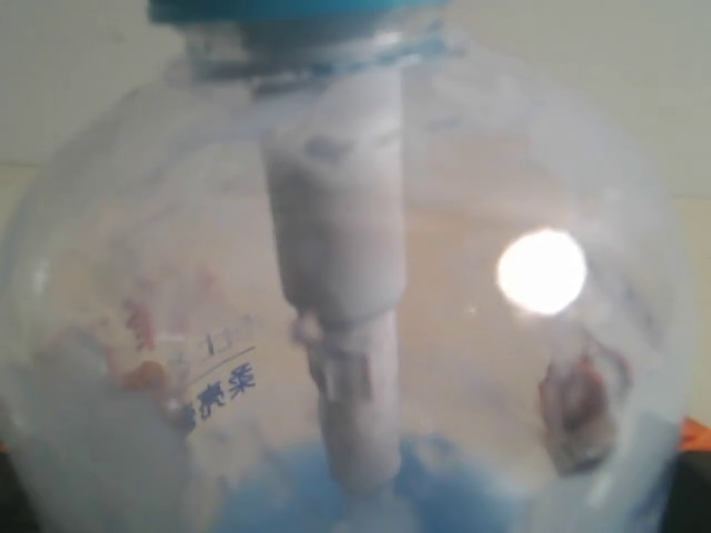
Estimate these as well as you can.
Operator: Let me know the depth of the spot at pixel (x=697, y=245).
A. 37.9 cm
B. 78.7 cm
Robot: A
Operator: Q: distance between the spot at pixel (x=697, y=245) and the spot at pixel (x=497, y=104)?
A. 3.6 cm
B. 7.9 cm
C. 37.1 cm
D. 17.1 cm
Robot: D
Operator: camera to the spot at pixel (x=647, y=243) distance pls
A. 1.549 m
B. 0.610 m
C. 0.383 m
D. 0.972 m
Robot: C
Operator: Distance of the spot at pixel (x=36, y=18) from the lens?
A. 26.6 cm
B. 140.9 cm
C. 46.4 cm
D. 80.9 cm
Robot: C
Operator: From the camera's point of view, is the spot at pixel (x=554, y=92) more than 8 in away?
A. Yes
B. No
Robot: A
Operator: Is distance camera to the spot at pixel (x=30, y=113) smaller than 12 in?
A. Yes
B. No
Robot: B
